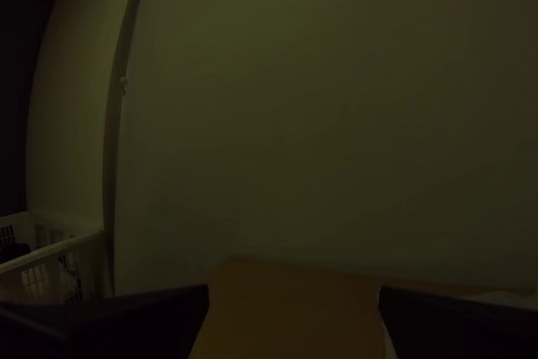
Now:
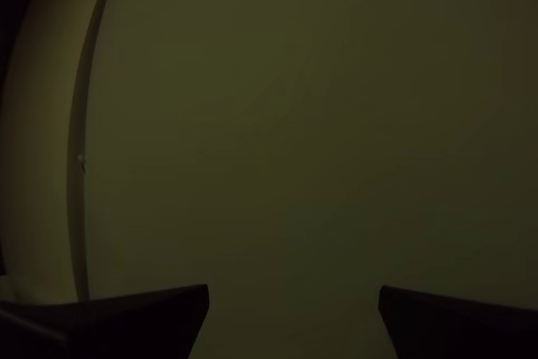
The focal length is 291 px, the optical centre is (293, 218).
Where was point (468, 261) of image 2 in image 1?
[469, 137]
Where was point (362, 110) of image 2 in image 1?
[369, 16]
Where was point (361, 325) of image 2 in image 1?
[378, 191]
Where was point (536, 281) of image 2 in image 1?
[537, 169]
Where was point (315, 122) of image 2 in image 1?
[332, 24]
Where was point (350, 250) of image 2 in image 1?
[364, 119]
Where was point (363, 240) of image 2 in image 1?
[375, 110]
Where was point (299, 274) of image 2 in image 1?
[321, 140]
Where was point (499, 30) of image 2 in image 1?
out of view
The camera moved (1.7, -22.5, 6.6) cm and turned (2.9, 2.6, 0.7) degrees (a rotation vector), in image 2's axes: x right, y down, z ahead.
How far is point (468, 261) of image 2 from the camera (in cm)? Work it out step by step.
In image 1: (469, 137)
Lens distortion: too large to triangulate
Estimated depth ≈ 45.9 cm
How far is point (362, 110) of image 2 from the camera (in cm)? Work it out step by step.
In image 1: (369, 16)
Lens distortion: too large to triangulate
Estimated depth ≈ 45.2 cm
